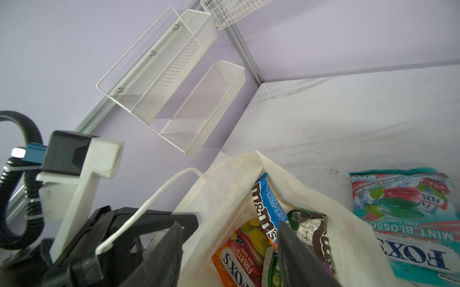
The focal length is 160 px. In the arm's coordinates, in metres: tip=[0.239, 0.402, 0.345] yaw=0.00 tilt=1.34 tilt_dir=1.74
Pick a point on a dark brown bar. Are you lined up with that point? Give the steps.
Dark brown bar: pixel (313, 231)
Going straight down, the gripper lands: below the picture
Gap right in the picture ≈ 0.020 m
Gap up in the picture ≈ 0.041 m
Picture right, in the arm's axes = (cos(yaw), sin(yaw)) = (cos(0.00), sin(0.00)) = (1.000, 0.000)
Picture up, in the arm's axes = (-sin(yaw), cos(yaw)) = (0.000, 1.000)
Move = gap right * picture right + gap up * picture up = 0.020 * (1.000, 0.000) + 0.041 * (0.000, 1.000) = (0.020, 0.041) m
Target = tip + move = (0.239, 0.402) + (0.020, 0.041) = (0.259, 0.443) m
Distance to move = sqrt(0.020^2 + 0.041^2) = 0.046 m
Lined up (within 0.02 m)? 0.046 >= 0.02, so no
